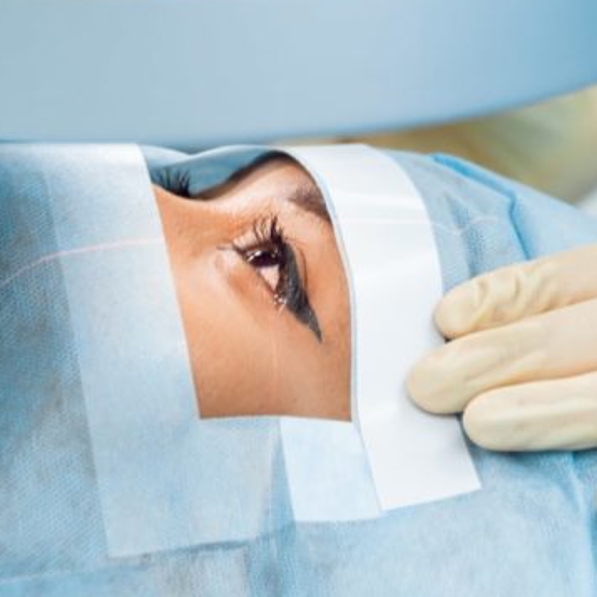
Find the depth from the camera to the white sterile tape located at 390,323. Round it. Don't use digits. twenty-one inches
